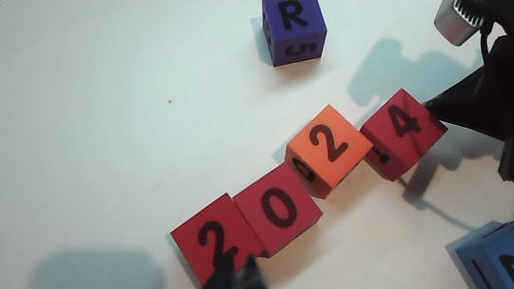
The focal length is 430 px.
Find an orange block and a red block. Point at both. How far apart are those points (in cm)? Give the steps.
Orange block: pixel (327, 149), depth ~ 34.8 cm
Red block: pixel (218, 230), depth ~ 32.2 cm
Offset in the image plane ~ 10.2 cm
Depth offset = 34.8 - 32.2 = 2.6 cm
Straight-line distance = sqrt(offset in the image plane**2 + depth offset**2) = sqrt(10.2**2 + 2.6**2) = 10.5 cm
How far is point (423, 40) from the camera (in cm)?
44.8
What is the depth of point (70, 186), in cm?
38.1
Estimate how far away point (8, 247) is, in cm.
36.0
